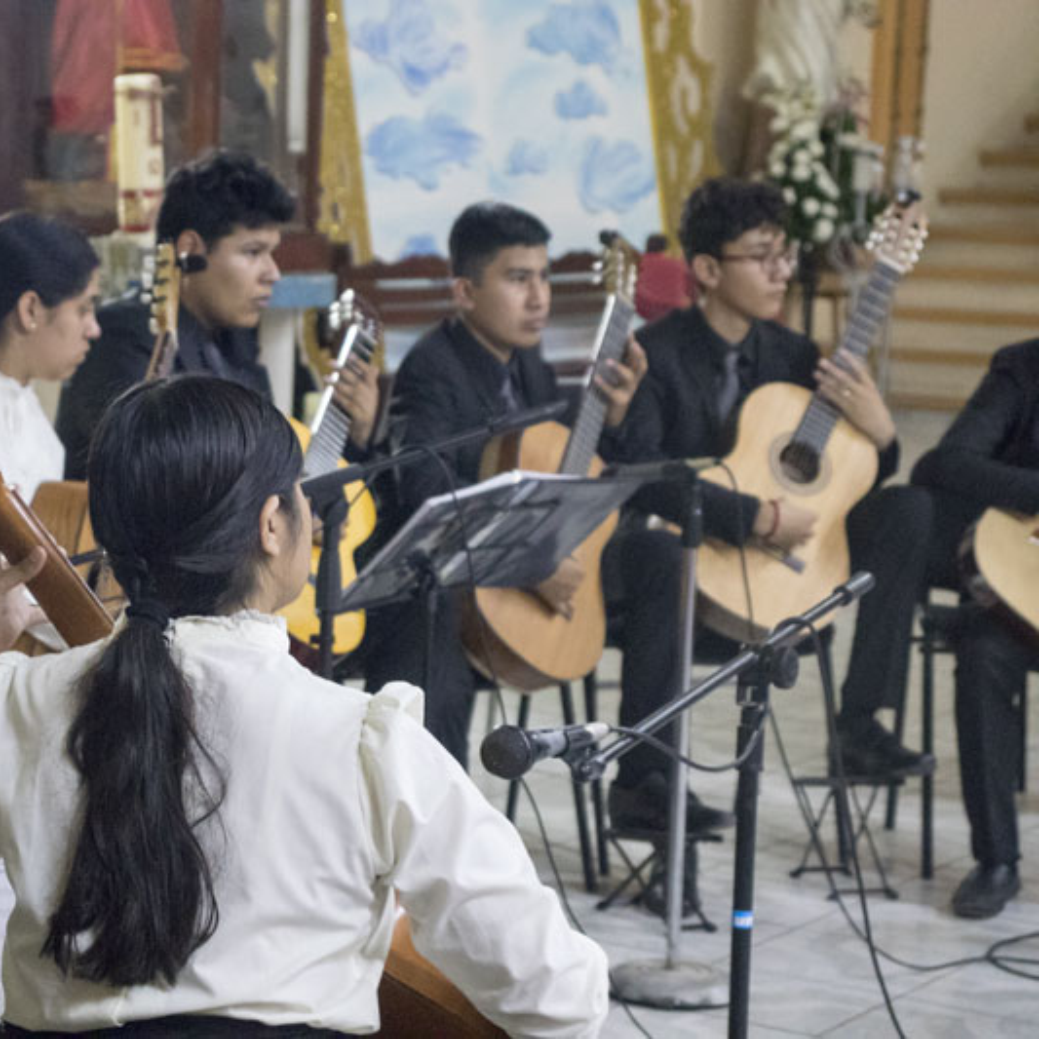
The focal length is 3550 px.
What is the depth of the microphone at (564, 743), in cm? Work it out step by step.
Opposite edges: (480, 751), (597, 749)
True size parallel to the image plane ~ 10.6 cm
Size in the image = sqrt((597 - 480)**2 + (751 - 749)**2) = 117 px
Distance = focal length * true size / size in the image = 3550 * 10.6 / 117 = 321.6 cm
